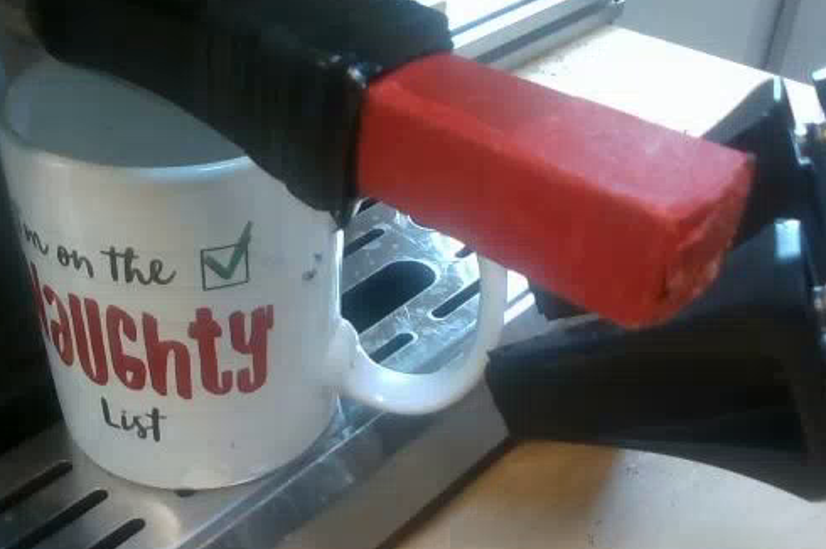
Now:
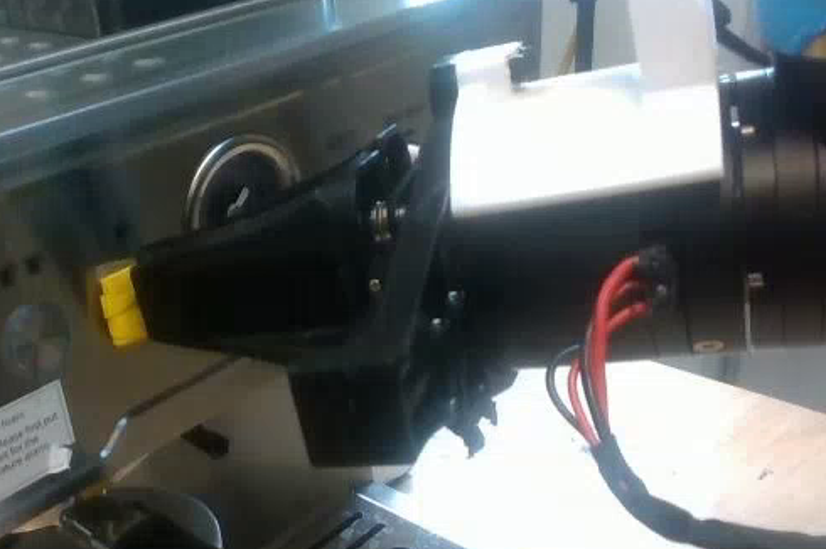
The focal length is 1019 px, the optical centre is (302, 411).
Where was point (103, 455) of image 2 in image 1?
out of view
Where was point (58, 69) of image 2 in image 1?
out of view
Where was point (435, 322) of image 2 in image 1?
out of view
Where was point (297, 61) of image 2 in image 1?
out of view
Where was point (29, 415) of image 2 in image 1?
out of view
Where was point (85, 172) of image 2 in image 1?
out of view
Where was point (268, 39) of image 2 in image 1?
out of view
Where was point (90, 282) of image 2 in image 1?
out of view
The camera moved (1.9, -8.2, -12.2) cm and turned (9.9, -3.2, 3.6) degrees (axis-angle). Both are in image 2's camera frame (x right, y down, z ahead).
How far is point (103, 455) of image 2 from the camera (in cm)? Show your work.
Match in image 1: out of view, so can't triangulate
Depth ≈ 28.0 cm
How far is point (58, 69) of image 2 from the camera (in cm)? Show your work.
Match in image 1: out of view, so can't triangulate
Depth ≈ 26.6 cm
